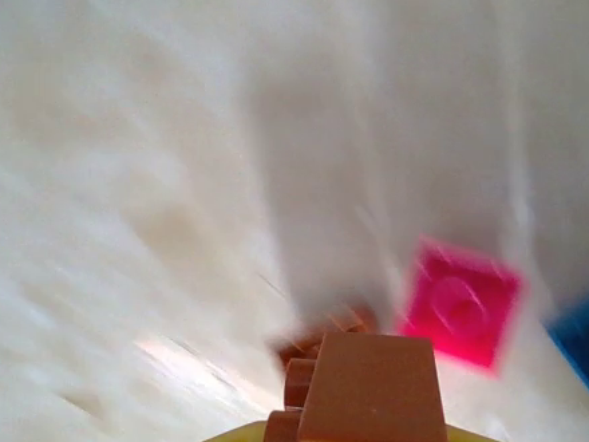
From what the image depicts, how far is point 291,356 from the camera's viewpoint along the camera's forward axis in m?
0.168

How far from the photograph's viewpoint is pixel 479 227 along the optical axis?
172mm

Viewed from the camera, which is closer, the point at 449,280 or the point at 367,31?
the point at 449,280

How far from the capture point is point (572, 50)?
16.5cm

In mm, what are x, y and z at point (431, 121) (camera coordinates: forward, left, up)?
(178, -47, 34)

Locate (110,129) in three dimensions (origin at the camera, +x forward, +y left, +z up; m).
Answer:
(0.216, 0.072, 0.036)

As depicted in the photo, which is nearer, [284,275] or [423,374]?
[423,374]

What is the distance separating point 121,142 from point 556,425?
0.189 m

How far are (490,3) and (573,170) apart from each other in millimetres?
61

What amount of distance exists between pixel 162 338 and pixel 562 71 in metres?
0.172

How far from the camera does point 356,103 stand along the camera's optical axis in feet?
0.609

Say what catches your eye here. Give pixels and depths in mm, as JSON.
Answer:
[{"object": "magenta lego", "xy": [461, 304], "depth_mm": 153}, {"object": "orange-brown lego", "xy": [370, 441], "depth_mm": 61}]

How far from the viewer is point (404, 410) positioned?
0.066 meters

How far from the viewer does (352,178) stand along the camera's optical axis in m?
0.186

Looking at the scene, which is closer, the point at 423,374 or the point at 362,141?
the point at 423,374

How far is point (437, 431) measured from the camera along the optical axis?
0.061 meters

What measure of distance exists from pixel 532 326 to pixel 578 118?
0.225 feet

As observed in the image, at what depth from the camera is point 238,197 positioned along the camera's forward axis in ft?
0.651
